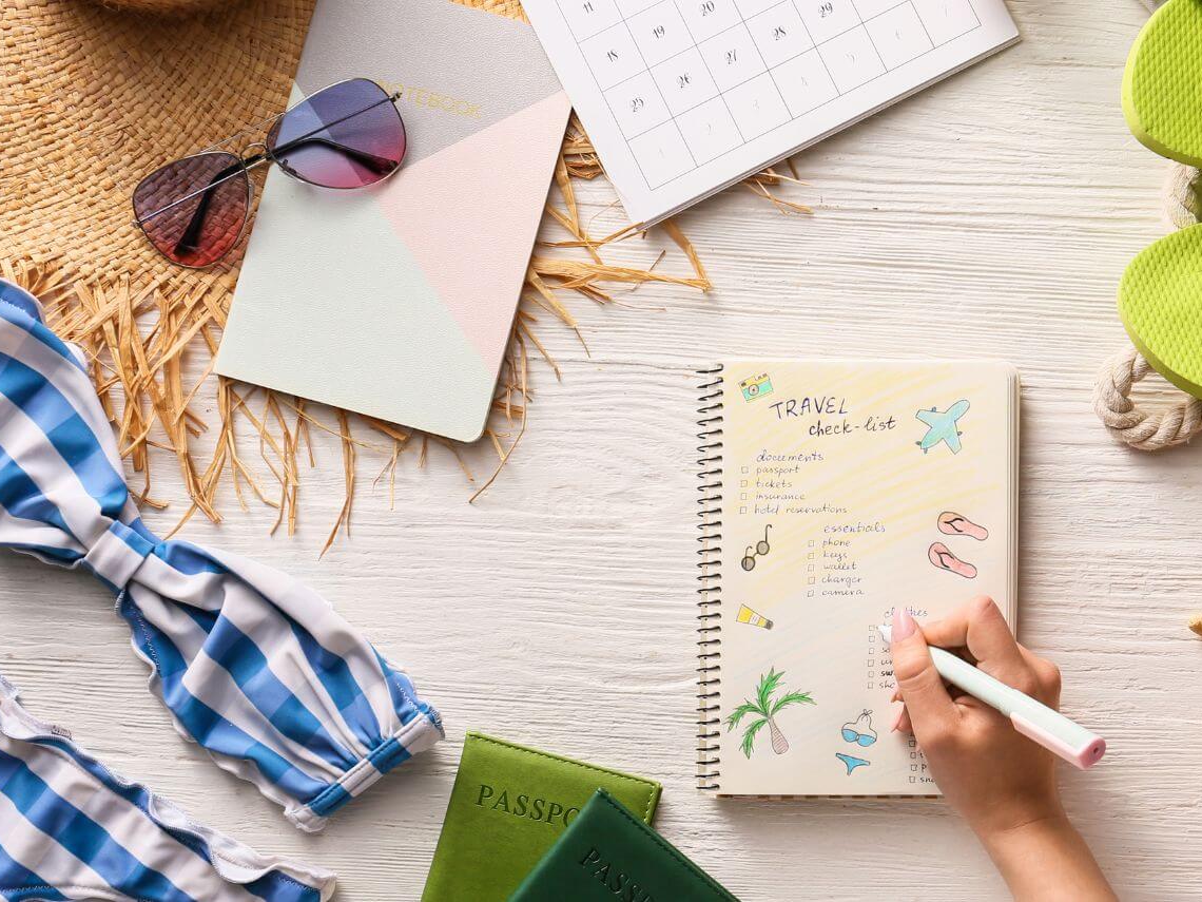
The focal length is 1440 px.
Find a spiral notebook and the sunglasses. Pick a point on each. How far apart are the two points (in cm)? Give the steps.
Spiral notebook: pixel (841, 558), depth ~ 69.0 cm
Sunglasses: pixel (295, 147), depth ~ 68.7 cm
Gap in the image plane ~ 32.7 cm
Depth gap = 69.0 - 68.7 = 0.3 cm
Total distance = sqrt(gap in the image plane**2 + depth gap**2) = sqrt(32.7**2 + 0.3**2) = 32.7 cm
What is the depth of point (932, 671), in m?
0.641
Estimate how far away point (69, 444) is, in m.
0.686
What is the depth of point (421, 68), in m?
0.699
